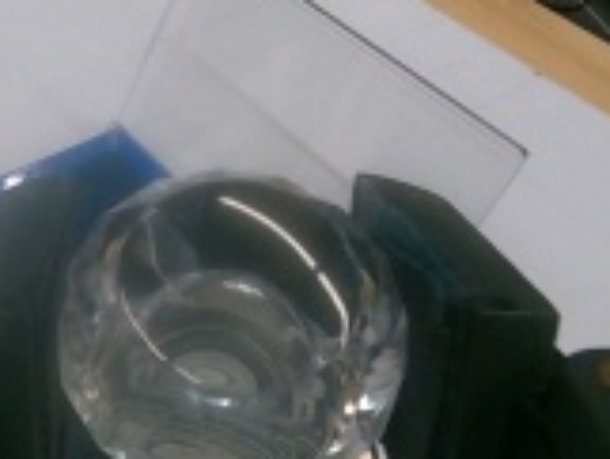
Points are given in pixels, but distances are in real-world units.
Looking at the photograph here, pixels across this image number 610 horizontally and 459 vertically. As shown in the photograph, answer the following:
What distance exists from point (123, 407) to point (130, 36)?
13.41 inches

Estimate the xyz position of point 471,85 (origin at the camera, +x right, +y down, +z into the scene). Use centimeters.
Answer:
(7.9, -7.1, 42.7)

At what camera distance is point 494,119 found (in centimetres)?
41.1

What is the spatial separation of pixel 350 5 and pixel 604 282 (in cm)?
20.0

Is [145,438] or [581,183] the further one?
[581,183]

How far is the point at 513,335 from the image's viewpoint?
8.0cm

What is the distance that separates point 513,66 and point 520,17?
0.292 feet

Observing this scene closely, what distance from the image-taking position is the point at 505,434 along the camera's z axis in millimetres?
83

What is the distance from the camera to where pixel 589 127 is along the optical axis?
1.394 ft

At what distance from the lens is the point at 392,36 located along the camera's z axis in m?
0.443

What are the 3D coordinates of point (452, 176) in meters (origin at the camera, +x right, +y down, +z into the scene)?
(0.043, -0.016, 0.259)

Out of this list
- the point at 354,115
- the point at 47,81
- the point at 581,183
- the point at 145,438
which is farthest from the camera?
the point at 581,183

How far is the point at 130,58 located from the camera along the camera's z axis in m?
0.382

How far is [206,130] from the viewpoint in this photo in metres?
0.303

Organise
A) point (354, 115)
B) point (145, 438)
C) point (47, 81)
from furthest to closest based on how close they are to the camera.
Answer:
1. point (47, 81)
2. point (354, 115)
3. point (145, 438)

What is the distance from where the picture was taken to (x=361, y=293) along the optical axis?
3.50 inches

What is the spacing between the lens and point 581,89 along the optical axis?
1.571 feet

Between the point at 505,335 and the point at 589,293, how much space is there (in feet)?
0.920

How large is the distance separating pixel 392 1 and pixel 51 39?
0.192 m

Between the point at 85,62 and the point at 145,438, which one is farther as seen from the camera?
the point at 85,62

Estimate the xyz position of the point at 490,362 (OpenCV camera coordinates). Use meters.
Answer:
(0.016, 0.012, 0.080)

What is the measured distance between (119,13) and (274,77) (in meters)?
0.157
